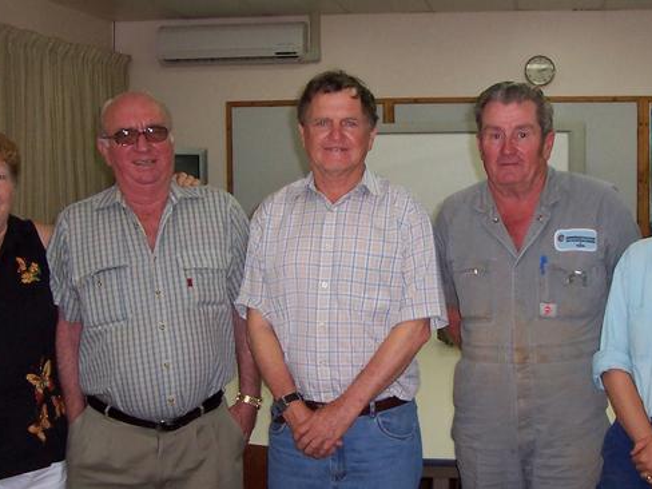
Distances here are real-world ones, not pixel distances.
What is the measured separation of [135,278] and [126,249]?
87 millimetres

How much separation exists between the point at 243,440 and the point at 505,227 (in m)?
0.92

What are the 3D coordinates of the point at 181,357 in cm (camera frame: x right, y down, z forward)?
(-38, 29, 204)

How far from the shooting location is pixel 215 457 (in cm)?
208

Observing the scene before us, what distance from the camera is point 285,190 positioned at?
201 cm

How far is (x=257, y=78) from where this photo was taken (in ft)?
23.4

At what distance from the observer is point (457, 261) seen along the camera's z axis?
2118 millimetres

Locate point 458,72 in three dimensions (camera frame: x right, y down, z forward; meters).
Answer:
(1.16, -1.50, 6.83)

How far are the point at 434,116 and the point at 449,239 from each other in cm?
485

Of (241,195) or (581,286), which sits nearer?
(581,286)

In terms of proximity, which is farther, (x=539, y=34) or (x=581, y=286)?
(x=539, y=34)

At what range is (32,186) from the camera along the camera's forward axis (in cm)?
594

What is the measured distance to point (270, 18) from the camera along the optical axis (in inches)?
277

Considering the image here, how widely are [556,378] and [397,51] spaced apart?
5.31 metres

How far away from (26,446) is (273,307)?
2.32 ft

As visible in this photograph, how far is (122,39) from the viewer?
290 inches

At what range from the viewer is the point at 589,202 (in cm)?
207

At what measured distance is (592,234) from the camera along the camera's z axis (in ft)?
6.71

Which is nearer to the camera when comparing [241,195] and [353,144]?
[353,144]

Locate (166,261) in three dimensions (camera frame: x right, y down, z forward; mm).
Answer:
(-422, 44, 2076)

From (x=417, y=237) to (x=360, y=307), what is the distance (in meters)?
0.22
